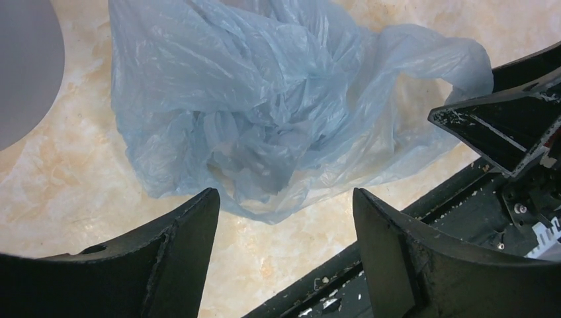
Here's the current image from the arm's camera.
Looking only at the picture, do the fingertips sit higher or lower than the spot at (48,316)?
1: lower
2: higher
2
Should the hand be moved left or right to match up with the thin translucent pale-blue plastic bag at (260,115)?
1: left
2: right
1
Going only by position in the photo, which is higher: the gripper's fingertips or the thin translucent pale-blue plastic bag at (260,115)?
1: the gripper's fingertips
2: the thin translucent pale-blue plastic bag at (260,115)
2
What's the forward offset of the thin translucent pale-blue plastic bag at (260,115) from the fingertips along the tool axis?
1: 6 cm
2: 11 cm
2
